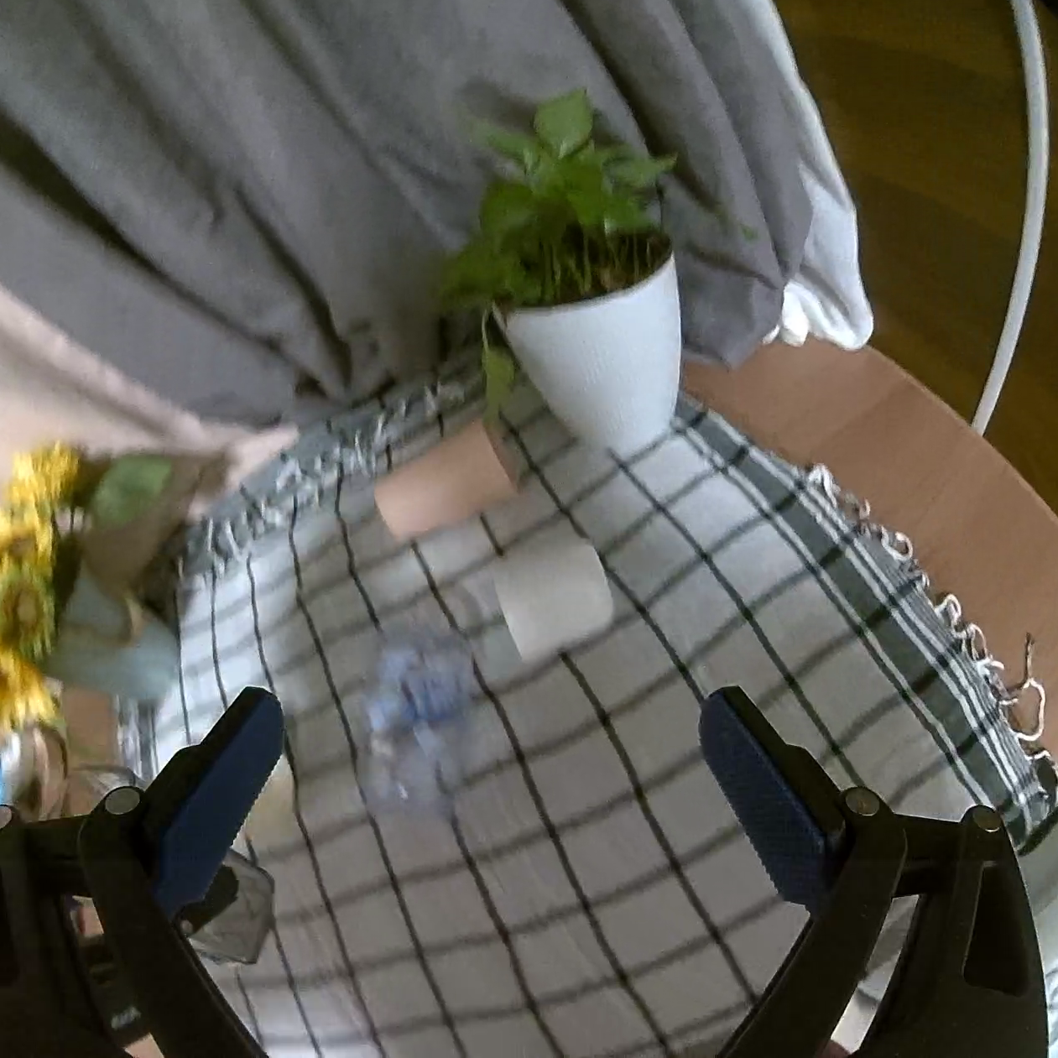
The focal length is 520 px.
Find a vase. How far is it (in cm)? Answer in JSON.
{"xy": [116, 647], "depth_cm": 39.7}
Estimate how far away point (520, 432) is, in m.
0.473
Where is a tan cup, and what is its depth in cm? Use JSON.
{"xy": [445, 488], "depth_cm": 39.8}
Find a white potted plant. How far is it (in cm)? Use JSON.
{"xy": [600, 362], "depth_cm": 33.3}
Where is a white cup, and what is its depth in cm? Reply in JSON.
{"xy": [554, 597], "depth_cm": 30.5}
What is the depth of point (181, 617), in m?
0.518
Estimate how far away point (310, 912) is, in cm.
29.1
